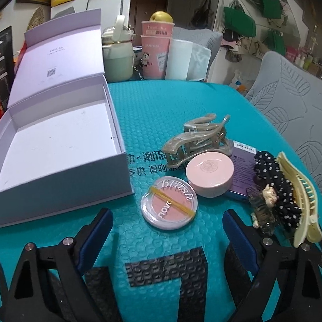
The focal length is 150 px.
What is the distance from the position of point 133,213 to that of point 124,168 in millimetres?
47

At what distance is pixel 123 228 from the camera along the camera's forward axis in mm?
127

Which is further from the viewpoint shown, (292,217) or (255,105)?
(255,105)

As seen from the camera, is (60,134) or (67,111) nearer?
(60,134)

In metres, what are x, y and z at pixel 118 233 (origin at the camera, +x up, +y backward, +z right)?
(-0.066, -0.123, -0.039)

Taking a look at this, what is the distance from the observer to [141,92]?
11.74 inches

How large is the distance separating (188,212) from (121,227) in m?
0.063

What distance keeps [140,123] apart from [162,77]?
0.238 m

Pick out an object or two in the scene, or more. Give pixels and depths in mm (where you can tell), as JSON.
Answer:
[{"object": "teal bubble-textured table mat", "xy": [172, 104], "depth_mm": 275}, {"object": "purple card", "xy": [241, 173], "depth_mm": 160}, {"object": "black polka-dot hair accessory", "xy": [276, 178], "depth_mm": 121}, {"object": "clear-lidded blush compact", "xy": [169, 204]}, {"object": "pink round compact", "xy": [210, 173], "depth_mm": 141}, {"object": "lavender gift box", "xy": [50, 148], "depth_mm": 181}]

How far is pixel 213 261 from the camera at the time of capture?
0.110m

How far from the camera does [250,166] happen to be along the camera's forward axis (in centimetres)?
17.0

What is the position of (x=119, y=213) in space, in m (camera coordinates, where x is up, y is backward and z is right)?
(-0.050, -0.137, -0.041)

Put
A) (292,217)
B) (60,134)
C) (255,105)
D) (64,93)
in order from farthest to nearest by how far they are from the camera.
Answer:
(255,105)
(64,93)
(60,134)
(292,217)

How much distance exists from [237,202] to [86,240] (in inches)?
6.05

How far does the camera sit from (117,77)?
0.339m

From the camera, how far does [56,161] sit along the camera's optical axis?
0.168 metres

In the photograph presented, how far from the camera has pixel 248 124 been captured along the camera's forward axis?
25.9cm

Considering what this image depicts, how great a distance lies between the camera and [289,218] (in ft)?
0.320
